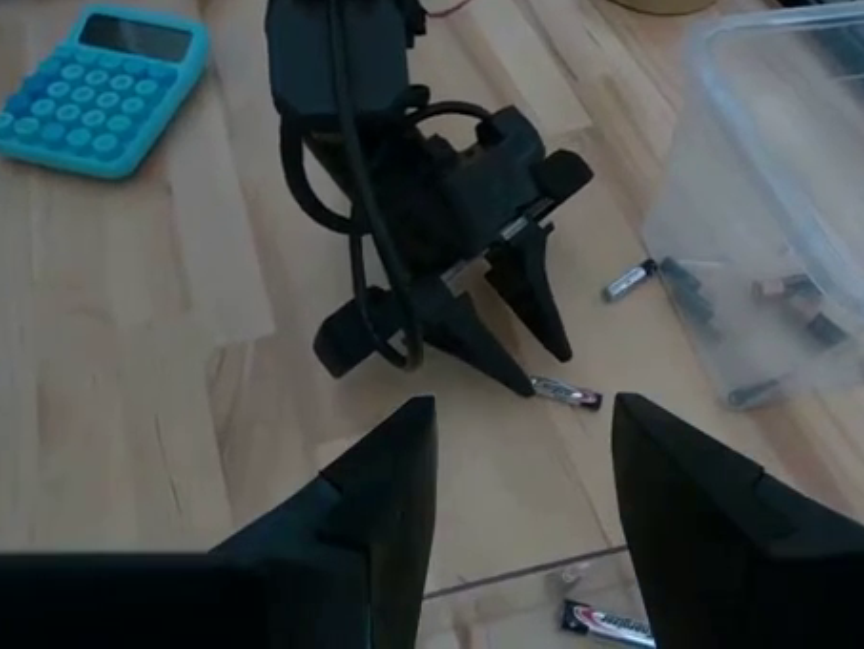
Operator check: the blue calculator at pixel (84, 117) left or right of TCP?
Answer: Confirmed: left.
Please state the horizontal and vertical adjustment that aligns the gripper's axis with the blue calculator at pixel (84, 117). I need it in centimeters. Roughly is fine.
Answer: Go 27 centimeters left and 3 centimeters up.
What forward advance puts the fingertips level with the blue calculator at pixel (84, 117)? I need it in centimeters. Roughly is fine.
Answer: Estimated 35 centimeters.
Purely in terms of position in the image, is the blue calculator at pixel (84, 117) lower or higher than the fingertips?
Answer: The blue calculator at pixel (84, 117) is higher in the image.
